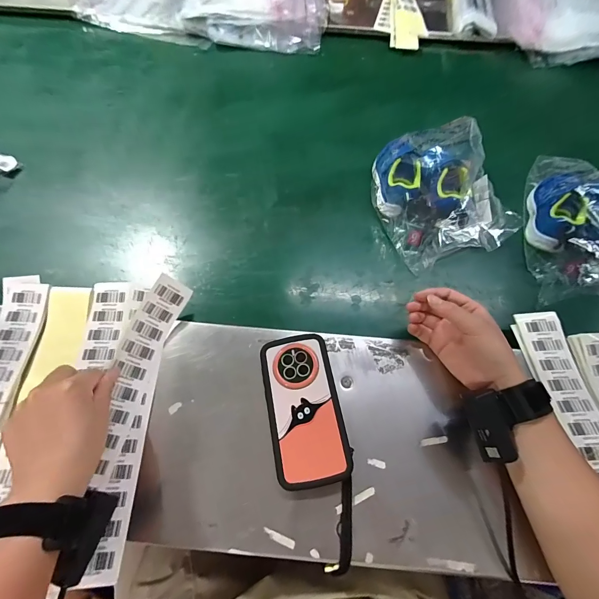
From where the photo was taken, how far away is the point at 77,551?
0.921 feet

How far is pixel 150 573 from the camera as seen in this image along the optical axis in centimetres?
38.8

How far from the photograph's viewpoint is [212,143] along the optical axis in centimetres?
61.7

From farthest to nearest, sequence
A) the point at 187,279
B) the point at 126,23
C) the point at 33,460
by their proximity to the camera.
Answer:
the point at 126,23
the point at 187,279
the point at 33,460

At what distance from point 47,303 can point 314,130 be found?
0.54 m

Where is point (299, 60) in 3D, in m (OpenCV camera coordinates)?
(0.001, -0.560, 0.763)

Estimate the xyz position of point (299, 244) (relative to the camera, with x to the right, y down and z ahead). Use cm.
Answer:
(0.0, -8.7, 52.1)

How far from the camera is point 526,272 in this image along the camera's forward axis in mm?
512

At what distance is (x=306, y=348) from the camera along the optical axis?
15.87 inches

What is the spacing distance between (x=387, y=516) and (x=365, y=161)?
1.826ft

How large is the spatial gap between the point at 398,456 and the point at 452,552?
0.320ft

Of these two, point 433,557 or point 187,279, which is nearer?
point 433,557

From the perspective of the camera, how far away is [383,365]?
16.30 inches

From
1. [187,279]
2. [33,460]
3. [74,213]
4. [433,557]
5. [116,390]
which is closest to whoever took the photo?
[33,460]

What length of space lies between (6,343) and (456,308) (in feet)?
1.81

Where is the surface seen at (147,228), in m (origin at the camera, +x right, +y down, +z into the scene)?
(-0.249, -0.115, 0.533)

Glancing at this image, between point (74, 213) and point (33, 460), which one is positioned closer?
point (33, 460)

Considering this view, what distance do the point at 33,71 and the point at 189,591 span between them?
3.337 feet

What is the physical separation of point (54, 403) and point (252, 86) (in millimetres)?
681

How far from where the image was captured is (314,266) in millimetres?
504

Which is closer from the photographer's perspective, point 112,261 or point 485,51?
point 112,261

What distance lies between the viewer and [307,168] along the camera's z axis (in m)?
0.60

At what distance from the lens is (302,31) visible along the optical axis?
2.536 feet
